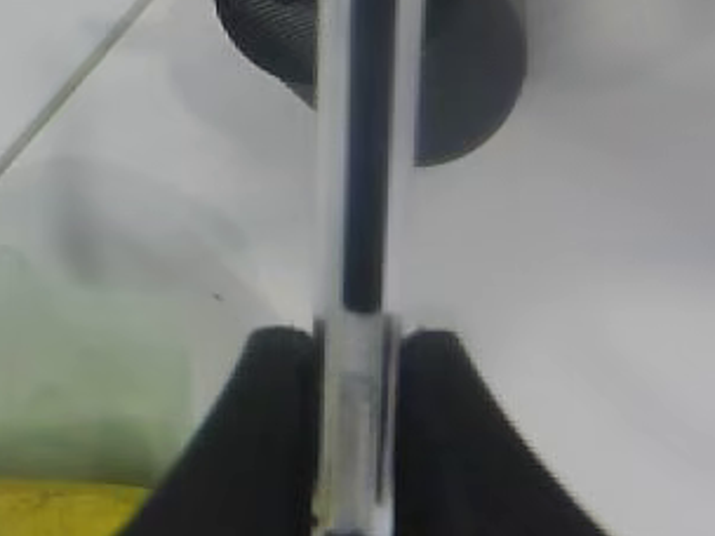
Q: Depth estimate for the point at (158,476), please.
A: Depth: 421 millimetres.
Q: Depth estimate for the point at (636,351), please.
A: Depth: 393 millimetres.
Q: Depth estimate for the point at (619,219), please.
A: Depth: 401 millimetres.
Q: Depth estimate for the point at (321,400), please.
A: Depth: 109 millimetres.
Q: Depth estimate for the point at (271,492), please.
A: Depth: 90 millimetres.
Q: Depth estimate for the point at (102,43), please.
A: Depth: 474 millimetres.
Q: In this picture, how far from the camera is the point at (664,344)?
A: About 390 millimetres from the camera.
